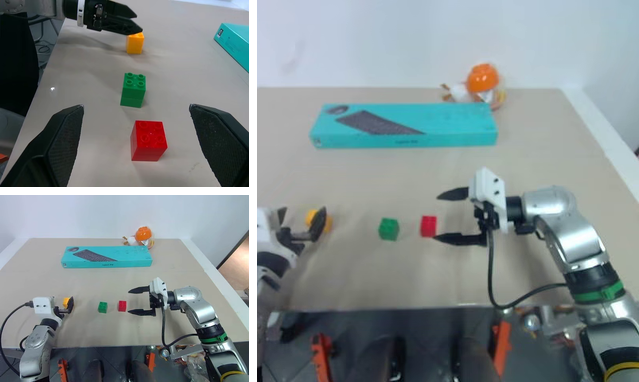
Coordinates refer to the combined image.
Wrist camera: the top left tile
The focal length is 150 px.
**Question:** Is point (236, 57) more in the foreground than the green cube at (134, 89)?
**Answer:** no

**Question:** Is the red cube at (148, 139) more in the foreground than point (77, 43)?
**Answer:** yes

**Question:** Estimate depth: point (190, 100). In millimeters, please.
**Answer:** 244 mm

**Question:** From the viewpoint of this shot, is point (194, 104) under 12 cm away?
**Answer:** yes

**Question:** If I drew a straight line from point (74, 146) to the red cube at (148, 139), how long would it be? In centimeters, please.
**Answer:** 9.0 cm

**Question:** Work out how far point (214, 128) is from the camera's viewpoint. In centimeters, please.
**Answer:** 7.5 cm

